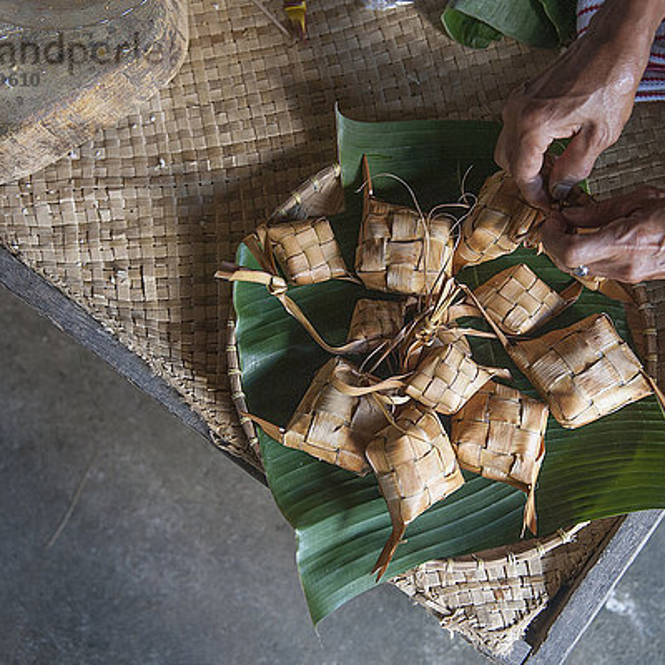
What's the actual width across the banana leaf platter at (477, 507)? The width of the banana leaf platter at (477, 507) is 390mm.
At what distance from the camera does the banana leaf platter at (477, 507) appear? In camera coordinates, the banana leaf platter at (477, 507) has a depth of 972mm.
